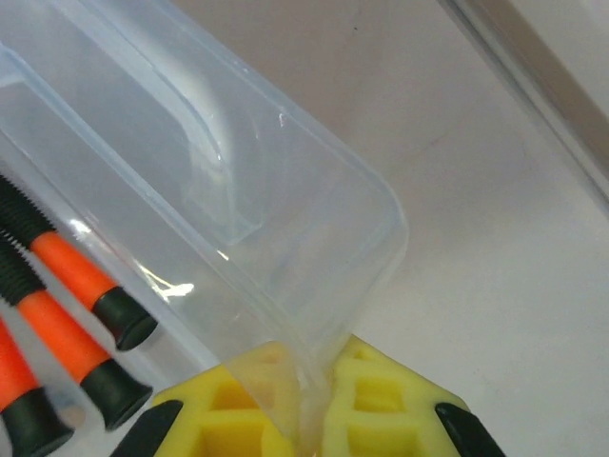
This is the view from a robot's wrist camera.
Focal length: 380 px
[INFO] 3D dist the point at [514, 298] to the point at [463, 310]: 4.0 centimetres
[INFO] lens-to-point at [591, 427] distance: 24.6 centimetres
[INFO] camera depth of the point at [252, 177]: 28.2 centimetres
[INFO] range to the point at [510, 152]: 30.6 centimetres
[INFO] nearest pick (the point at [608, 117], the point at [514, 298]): the point at [514, 298]
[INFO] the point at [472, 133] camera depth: 31.0 centimetres
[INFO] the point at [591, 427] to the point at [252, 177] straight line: 28.7 centimetres
